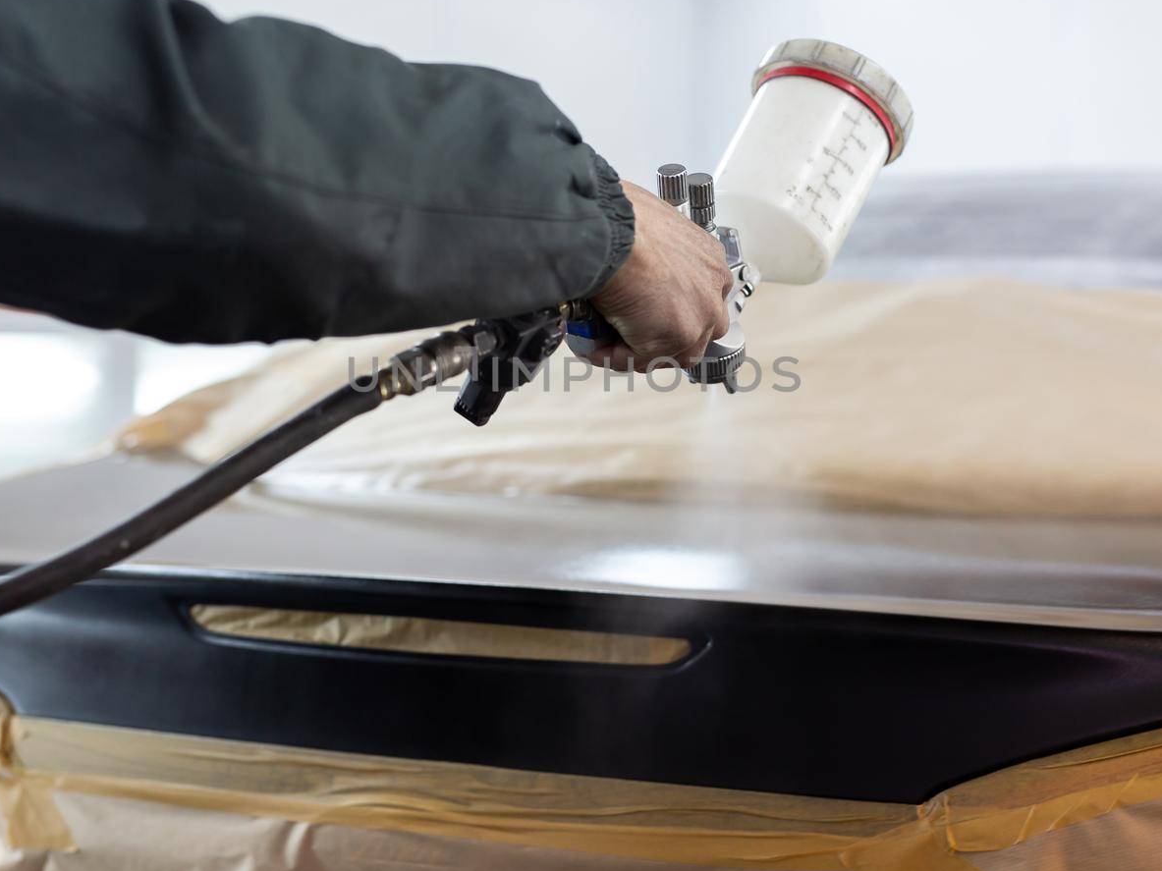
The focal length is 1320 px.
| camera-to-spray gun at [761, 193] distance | 711 mm |
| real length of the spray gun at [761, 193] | 295 mm |
